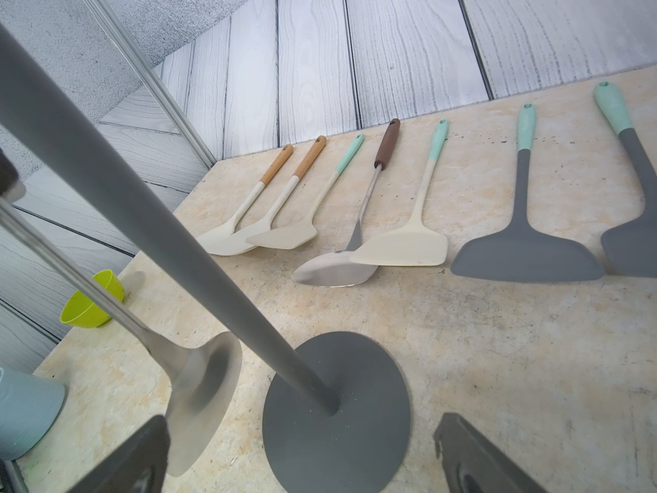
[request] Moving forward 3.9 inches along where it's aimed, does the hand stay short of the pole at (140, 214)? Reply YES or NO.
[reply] NO.
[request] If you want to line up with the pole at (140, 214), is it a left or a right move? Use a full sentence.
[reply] To reach the pole at (140, 214), the hand has to go left.
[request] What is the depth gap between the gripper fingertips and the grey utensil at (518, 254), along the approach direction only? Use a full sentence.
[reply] Looking down the gripper's axis, the fingertips are behind the grey utensil at (518, 254) by 5.8 inches.
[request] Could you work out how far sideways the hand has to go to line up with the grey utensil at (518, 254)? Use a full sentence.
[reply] The lateral shift required before the jaws line up with the grey utensil at (518, 254) is 6.8 inches to the right.
